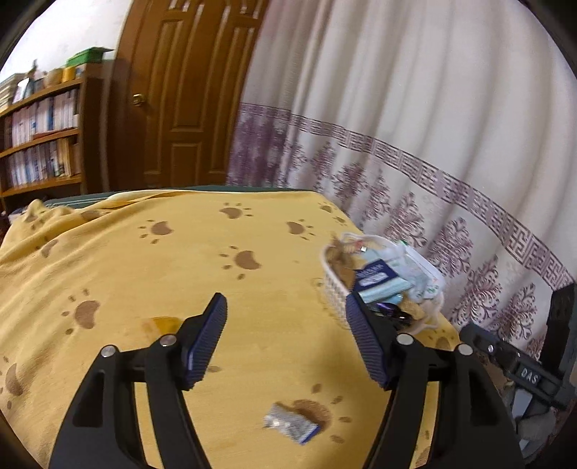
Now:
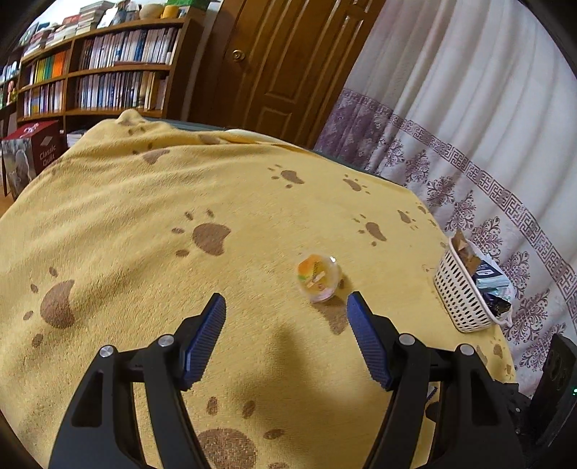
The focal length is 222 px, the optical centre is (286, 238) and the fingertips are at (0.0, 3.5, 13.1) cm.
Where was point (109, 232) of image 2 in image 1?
[28, 324]
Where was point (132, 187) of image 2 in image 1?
[35, 284]
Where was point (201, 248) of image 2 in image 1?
[80, 325]
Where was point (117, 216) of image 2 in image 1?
[29, 311]
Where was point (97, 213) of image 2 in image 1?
[19, 311]
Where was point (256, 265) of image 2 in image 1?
[117, 331]
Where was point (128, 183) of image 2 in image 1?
[33, 280]
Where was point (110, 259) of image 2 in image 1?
[30, 345]
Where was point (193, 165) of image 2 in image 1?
[76, 247]
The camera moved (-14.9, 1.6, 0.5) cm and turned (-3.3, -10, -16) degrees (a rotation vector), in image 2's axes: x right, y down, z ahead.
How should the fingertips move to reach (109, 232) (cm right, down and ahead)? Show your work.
Same point in image 1: (28, 324)
Lens distortion: too large to triangulate
Depth by eye: about 16.1 cm
Right of the camera: about -16.8 cm
Down from the camera: about -0.6 cm
From the fingertips = (right, down, depth) - fingertips = (-16.8, -0.6, 16.1) - (0.0, 3.5, 13.1) = (-16.8, -4.1, 3.0) cm
Would closing now pinch that exact spot? no
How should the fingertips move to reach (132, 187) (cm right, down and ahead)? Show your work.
Same point in image 1: (35, 284)
Lens distortion: too large to triangulate
Depth by eye: about 20.5 cm
Right of the camera: about -17.6 cm
Down from the camera: about -5.8 cm
From the fingertips = (right, down, depth) - fingertips = (-17.6, -5.8, 20.5) - (0.0, 3.5, 13.1) = (-17.6, -9.3, 7.4) cm
Would closing now pinch that exact spot? no
